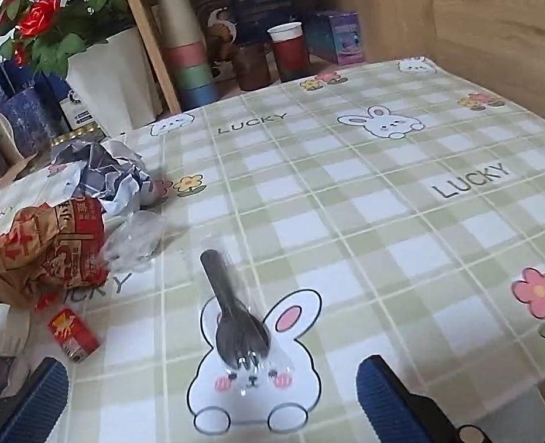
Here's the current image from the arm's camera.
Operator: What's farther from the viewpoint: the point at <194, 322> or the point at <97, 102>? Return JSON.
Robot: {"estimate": "point at <97, 102>"}
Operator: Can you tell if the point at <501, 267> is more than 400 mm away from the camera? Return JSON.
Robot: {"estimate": false}
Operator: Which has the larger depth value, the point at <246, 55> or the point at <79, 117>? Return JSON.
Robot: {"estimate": "point at <79, 117>"}
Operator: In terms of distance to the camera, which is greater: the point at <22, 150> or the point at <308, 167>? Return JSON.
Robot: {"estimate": "point at <22, 150>"}
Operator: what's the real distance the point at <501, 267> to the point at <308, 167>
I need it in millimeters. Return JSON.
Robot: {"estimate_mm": 196}
